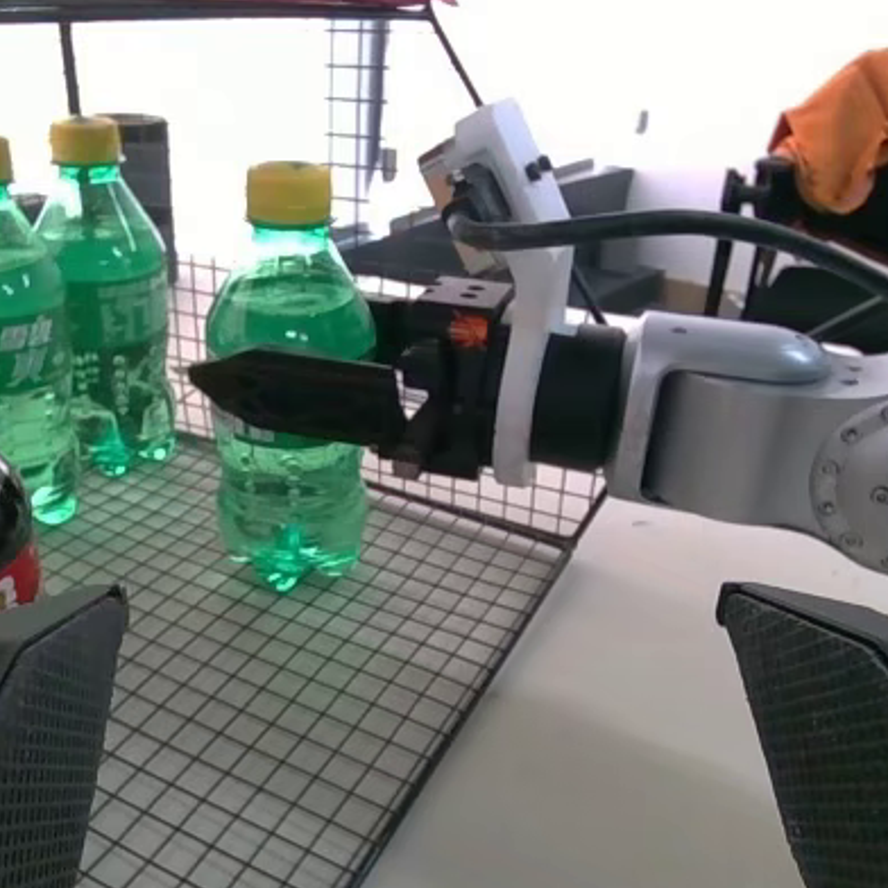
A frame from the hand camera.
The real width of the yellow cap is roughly 3 cm.
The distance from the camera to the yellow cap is 28 cm.
